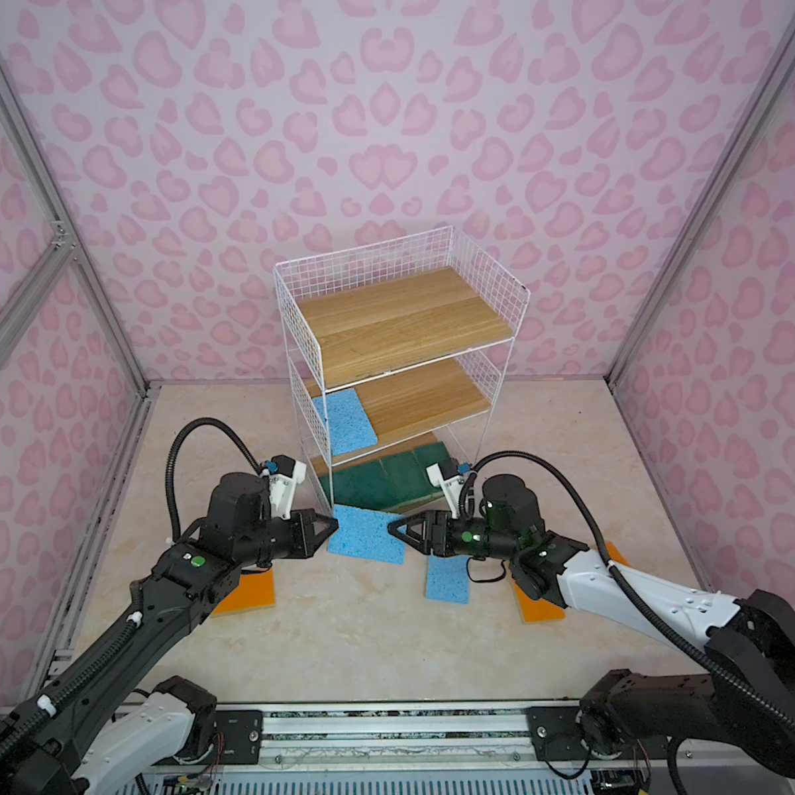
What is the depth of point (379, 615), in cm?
87.1
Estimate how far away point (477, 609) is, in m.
0.879
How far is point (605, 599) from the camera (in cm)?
56.0
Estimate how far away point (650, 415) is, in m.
1.143
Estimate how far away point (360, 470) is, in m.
1.032
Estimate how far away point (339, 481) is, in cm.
101.6
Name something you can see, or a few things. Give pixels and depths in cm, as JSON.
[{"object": "blue sponge", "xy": [350, 426], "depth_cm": 80.4}, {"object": "aluminium base rail", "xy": [497, 735], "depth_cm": 76.3}]
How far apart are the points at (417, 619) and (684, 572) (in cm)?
51.4
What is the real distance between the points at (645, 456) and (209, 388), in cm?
104.7
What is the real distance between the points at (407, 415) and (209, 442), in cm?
50.7
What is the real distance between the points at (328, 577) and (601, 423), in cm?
72.2
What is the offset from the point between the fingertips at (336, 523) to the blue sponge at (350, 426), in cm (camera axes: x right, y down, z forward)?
2.2, -15.2, 3.0
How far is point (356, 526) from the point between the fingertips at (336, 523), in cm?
3.1
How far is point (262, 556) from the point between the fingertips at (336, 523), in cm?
15.2
